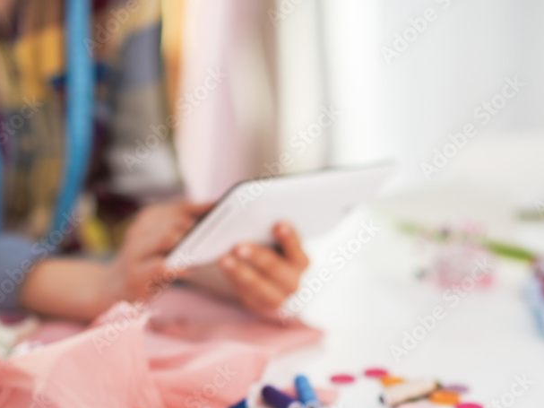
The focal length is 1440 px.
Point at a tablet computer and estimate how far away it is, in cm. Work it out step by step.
Pixel: (276, 206)
Edges: (165, 260), (396, 169)
Apparent size = √((396 − 165)² + (260 − 169)²) = 248 px
Actual size ≈ 23.4 cm
Depth = focal length × actual size ÷ apparent size = 1440 × 23.4 ÷ 248 = 135.9 cm
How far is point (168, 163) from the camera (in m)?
1.80
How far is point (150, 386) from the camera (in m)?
1.18
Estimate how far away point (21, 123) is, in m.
1.74
